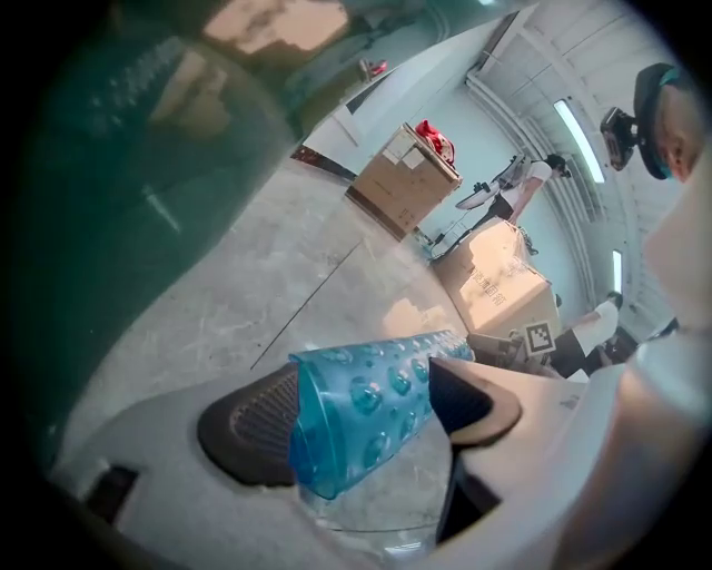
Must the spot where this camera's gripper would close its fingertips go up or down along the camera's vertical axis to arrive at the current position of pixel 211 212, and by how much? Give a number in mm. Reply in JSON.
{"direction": "up", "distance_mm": 111}

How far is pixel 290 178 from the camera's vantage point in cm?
53.0

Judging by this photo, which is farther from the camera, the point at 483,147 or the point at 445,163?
the point at 483,147

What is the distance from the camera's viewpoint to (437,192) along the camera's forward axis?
2.745 ft

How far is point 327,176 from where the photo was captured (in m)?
1.009

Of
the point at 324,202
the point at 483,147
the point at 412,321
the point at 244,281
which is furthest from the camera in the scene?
the point at 483,147

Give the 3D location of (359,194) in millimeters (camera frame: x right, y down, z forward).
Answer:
(-5, -514, 915)

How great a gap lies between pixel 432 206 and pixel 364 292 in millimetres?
818

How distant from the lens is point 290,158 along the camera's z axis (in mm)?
740

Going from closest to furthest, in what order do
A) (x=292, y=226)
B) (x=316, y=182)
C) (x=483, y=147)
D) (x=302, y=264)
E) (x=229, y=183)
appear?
(x=229, y=183)
(x=302, y=264)
(x=292, y=226)
(x=316, y=182)
(x=483, y=147)

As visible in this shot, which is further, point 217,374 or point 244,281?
point 244,281

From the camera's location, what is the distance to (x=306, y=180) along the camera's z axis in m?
0.632

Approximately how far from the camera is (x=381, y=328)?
30.1cm

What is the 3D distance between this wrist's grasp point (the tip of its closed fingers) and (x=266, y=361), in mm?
107

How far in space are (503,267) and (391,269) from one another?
712 millimetres

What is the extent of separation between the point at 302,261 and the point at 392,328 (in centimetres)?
21.4

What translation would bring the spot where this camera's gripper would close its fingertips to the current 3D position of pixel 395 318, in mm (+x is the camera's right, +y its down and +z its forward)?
(68, 27, 250)

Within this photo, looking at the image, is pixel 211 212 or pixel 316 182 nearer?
pixel 211 212

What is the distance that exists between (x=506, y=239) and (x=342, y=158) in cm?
135.4

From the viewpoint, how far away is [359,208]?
0.919 m

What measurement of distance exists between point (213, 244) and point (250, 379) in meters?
0.160

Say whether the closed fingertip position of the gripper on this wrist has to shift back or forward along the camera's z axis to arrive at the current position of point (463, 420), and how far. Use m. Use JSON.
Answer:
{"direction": "back", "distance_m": 0.052}

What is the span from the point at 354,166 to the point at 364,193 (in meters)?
0.867

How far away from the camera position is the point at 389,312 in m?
0.364

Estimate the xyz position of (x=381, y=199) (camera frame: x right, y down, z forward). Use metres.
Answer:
(0.118, -0.479, 0.915)

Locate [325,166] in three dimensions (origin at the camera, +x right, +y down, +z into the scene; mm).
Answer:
(-264, -869, 1100)

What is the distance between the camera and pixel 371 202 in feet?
3.047
